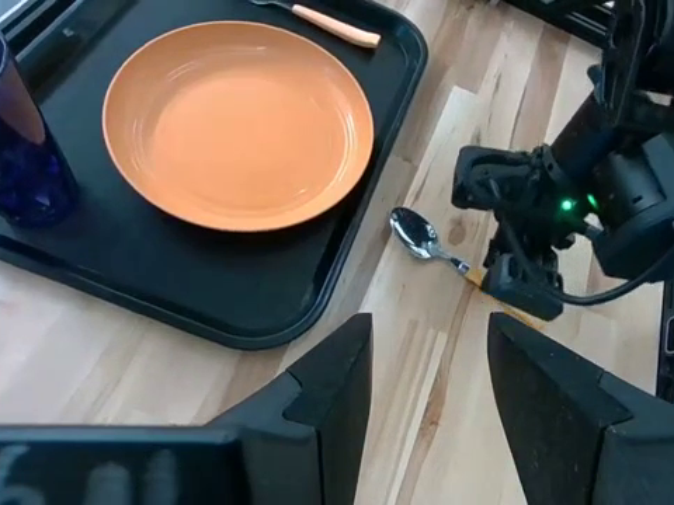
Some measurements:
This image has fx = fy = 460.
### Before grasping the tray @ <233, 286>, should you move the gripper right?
No.

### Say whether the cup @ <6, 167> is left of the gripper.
Yes.

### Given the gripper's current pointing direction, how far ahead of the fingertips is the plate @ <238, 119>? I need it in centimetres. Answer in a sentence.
Along where the gripper points, the separation between its tips and the plate @ <238, 119> is 40.0 centimetres.

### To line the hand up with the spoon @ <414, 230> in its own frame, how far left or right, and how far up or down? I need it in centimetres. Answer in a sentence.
To center the spoon @ <414, 230> on the tool axis, the gripper moves 0.9 centimetres right and 8.1 centimetres down.

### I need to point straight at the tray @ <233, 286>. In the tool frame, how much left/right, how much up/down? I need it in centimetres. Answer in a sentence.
In the end effector's frame, pointing the fingers straight at the tray @ <233, 286> calls for a shift of 15.7 centimetres left and 11.1 centimetres down.

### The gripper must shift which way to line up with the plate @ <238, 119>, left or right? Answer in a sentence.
From the hand's current position, the plate @ <238, 119> is to the left.

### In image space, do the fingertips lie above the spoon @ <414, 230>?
No.

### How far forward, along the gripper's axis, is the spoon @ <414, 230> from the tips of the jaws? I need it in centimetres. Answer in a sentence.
For the fingertips to be even with the spoon @ <414, 230>, the arm must advance 35.7 centimetres.

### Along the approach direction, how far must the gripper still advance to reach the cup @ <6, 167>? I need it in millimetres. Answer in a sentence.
In the pointing direction, the distance still to close between the jaws and the cup @ <6, 167> is 223 millimetres.

